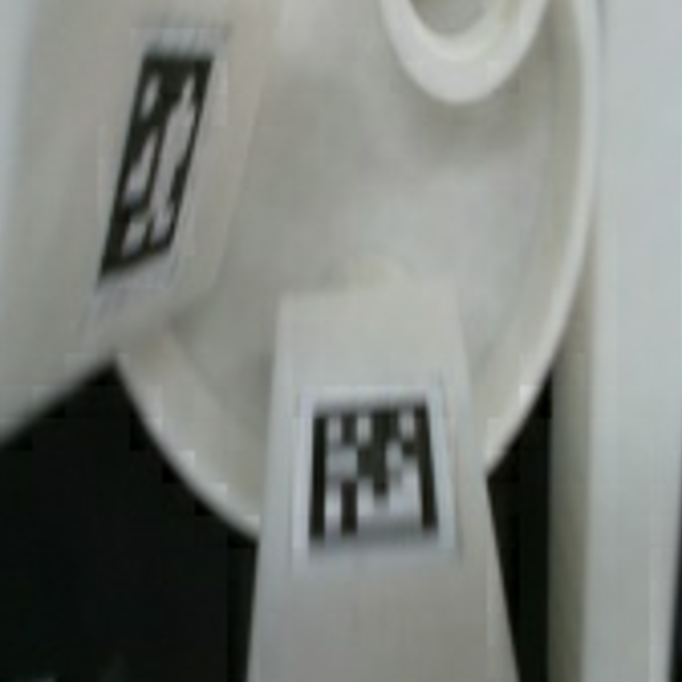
Question: Tell me the distance between the camera and the surface at (x=533, y=367). Tell me briefly.
Answer: Approximately 13.0 cm.

Question: the surface at (x=663, y=318) or the surface at (x=6, y=225) nearer to camera
Tell me briefly.
Answer: Going with the surface at (x=6, y=225).

Question: Which is further into the scene, the surface at (x=602, y=135) or the surface at (x=131, y=66)? Tell me briefly.
Answer: That would be the surface at (x=602, y=135).

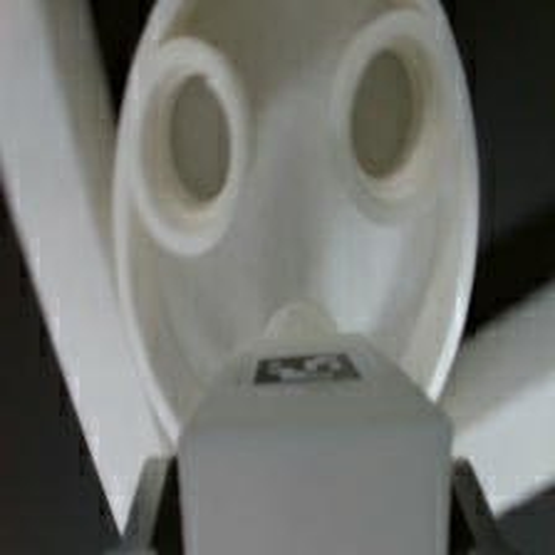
Question: Tell me the distance between the camera and the surface at (x=471, y=194). Tell me briefly.
Answer: Approximately 10.9 cm.

Question: the surface at (x=353, y=318) or the surface at (x=142, y=97) nearer to camera
Tell me briefly.
Answer: Going with the surface at (x=142, y=97).

Question: Which is further into the scene, the surface at (x=60, y=305) or the surface at (x=362, y=471)? Tell me briefly.
Answer: That would be the surface at (x=60, y=305).

